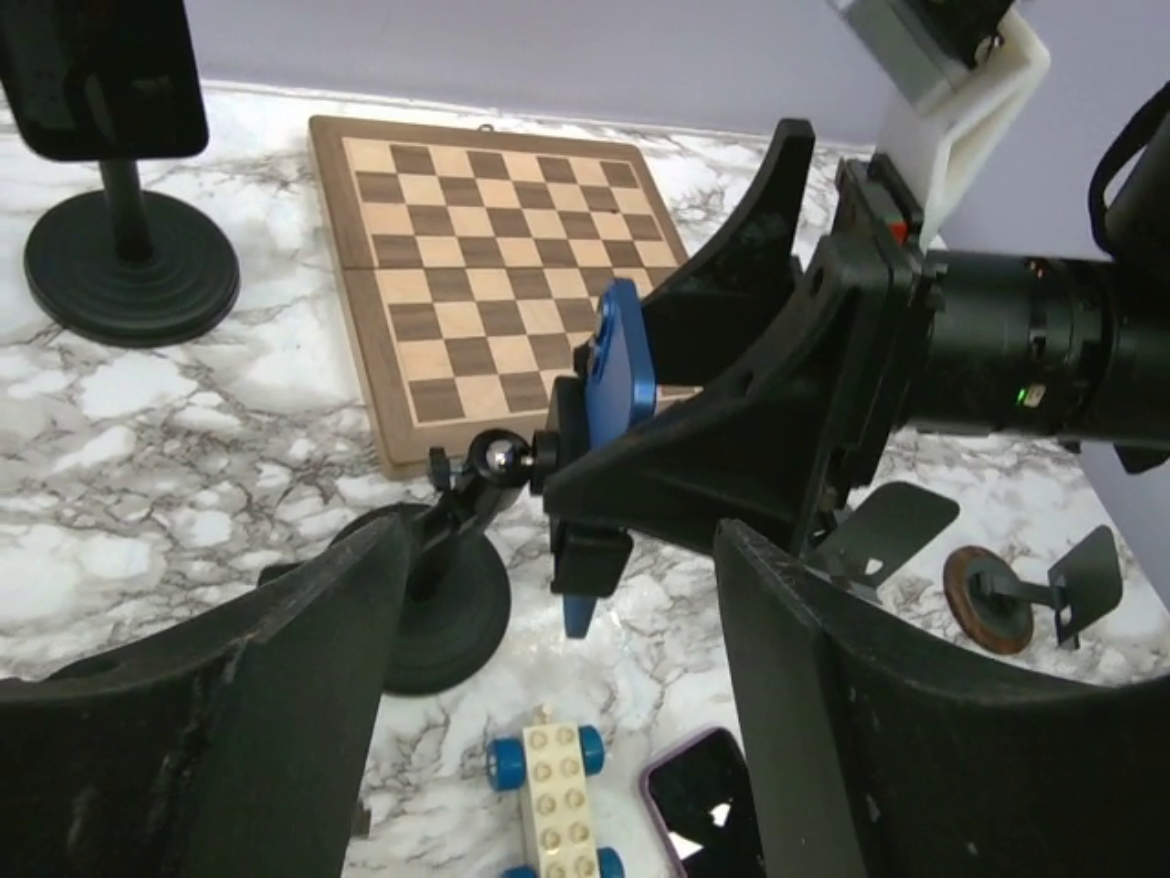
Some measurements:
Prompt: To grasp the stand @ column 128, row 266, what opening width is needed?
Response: About 11.3 cm.

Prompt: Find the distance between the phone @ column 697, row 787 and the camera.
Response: About 42.5 cm.

